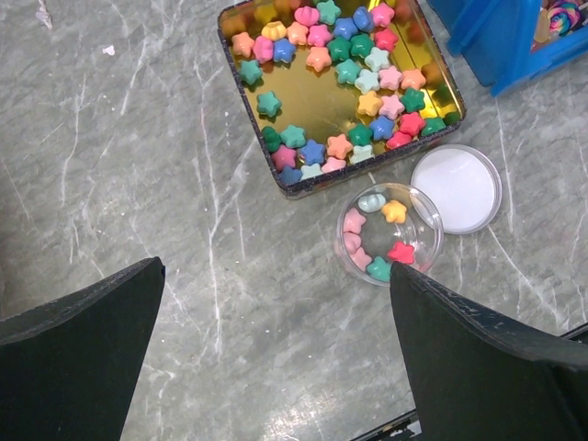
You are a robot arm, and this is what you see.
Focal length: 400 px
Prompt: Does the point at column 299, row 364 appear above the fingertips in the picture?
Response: no

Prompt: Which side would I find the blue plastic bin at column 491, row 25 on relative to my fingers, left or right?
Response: right

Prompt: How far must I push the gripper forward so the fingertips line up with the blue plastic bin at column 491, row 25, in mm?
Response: 258mm

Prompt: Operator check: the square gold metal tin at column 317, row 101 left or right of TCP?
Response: right

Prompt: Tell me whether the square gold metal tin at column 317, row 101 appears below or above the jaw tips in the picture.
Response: above

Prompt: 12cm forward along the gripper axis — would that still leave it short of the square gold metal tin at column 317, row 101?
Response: yes

